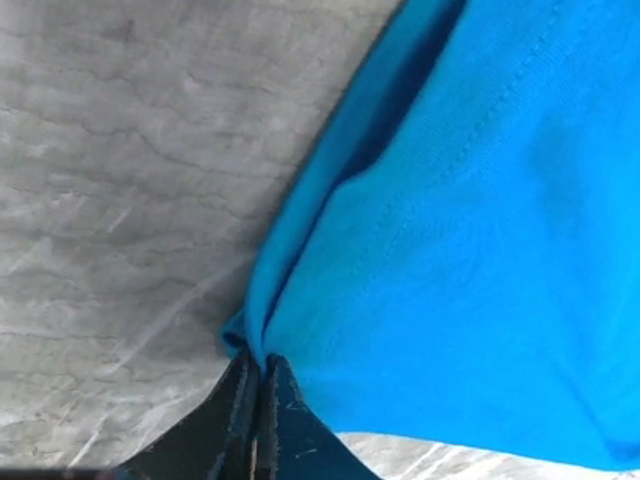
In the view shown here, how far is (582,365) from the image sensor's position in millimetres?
209

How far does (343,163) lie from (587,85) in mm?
56

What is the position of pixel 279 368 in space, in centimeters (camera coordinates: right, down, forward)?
(-0.9, 2.7, 12.9)

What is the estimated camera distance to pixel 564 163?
0.482 feet

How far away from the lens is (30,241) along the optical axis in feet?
0.37

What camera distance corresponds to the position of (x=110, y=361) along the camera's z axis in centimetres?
13.9

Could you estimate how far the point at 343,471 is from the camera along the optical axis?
3.10 inches

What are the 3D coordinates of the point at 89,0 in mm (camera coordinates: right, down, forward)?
(-34, -36, 93)

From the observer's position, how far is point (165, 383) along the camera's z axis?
15.0 centimetres

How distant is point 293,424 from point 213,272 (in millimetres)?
48

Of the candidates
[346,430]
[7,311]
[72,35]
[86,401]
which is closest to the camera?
[72,35]

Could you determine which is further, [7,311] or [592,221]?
[592,221]

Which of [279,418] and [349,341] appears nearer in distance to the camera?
[279,418]

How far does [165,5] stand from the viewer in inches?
3.83

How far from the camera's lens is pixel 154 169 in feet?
0.37

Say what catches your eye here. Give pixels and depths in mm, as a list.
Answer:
- teal t-shirt [512, 229]: 155 mm

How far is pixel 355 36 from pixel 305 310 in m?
0.07

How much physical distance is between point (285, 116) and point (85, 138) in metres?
0.04
